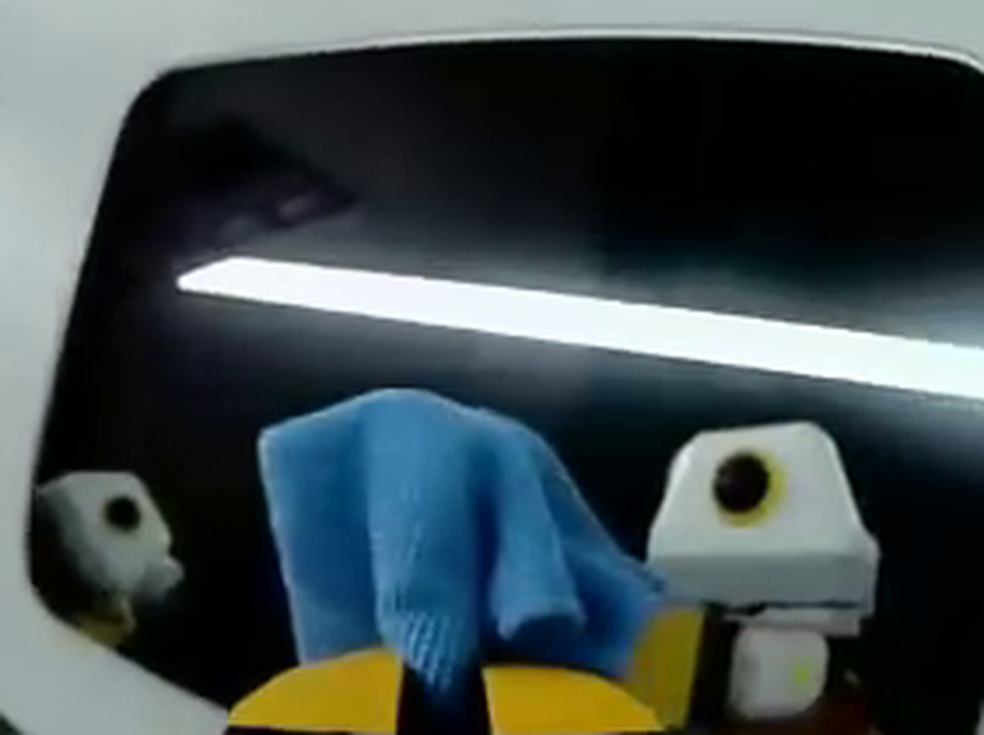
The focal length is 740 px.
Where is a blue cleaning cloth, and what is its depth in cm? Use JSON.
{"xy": [442, 540], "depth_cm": 10.7}
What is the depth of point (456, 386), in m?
0.142
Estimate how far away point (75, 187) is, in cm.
21.7
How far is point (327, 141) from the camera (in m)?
0.169
